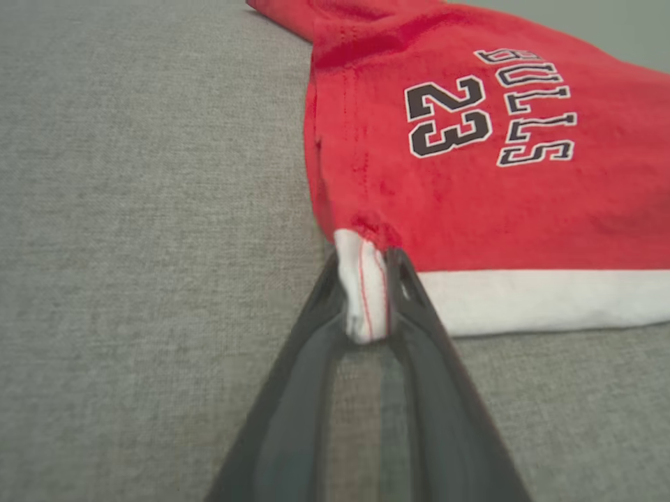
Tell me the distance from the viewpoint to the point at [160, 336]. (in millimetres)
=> 85 millimetres or so.
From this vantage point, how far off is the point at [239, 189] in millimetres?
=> It's 114 millimetres away.
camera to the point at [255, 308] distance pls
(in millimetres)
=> The point at [255, 308] sits about 91 millimetres away.
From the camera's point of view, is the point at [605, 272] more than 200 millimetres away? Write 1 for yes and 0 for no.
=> 0
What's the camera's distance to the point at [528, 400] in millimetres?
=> That's 86 millimetres.
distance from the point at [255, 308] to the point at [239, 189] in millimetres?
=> About 43 millimetres, straight-line.
